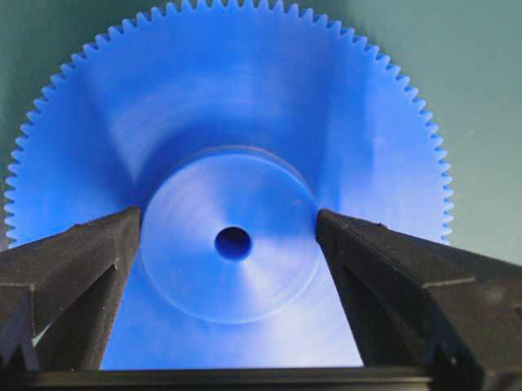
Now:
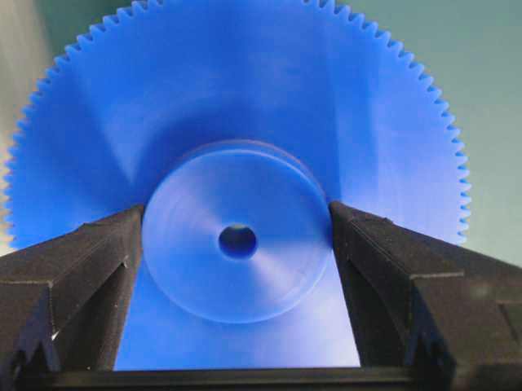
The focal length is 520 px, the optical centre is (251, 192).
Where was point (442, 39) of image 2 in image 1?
out of view
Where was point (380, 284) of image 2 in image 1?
on the gripper
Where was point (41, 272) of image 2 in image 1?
on the gripper
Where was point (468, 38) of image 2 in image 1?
out of view
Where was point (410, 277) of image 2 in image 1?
on the gripper
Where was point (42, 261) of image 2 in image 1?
on the gripper
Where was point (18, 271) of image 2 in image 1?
on the gripper
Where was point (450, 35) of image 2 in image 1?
out of view
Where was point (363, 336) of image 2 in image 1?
on the gripper
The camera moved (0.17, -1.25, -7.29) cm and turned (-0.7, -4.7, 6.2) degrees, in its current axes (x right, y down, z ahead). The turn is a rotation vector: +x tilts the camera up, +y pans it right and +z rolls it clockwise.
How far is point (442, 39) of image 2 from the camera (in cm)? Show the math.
Match in image 1: out of view, so can't triangulate
Depth by eye ≈ 24.7 cm
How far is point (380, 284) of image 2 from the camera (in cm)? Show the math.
Match in image 1: it moves with the camera, so can't triangulate
Depth by eye ≈ 11.3 cm
